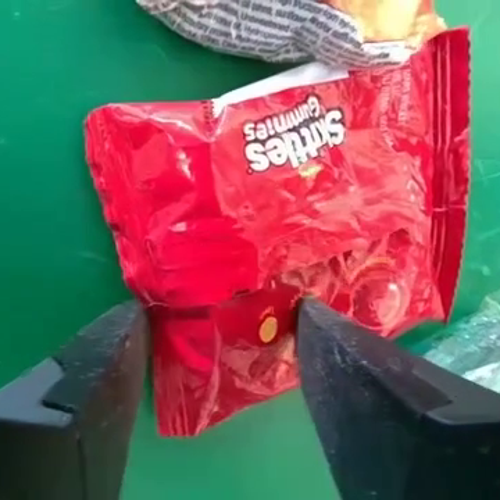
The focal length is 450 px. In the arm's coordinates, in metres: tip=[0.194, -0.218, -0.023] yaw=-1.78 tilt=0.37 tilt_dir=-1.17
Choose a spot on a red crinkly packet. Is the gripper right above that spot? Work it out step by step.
Red crinkly packet: at (284, 238)
Where the gripper would land: (227, 323)
Offset right in the image ≈ 0.004 m
Offset up in the image ≈ 0.022 m
Image right, in the arm's axes = (cos(yaw), sin(yaw)) = (cos(-1.78), sin(-1.78)) = (-0.208, -0.978)
Image up, in the arm's axes = (-sin(yaw), cos(yaw)) = (0.978, -0.208)
Move = offset right * image right + offset up * image up = 0.004 * (-0.208, -0.978) + 0.022 * (0.978, -0.208) = (0.021, -0.008) m
Target = tip + move = (0.194, -0.218) + (0.021, -0.008) = (0.215, -0.226) m
Distance to move = sqrt(0.021^2 + (-0.008)^2) = 0.022 m
Lined up (within 0.02 m)? 0.022 >= 0.02, so no
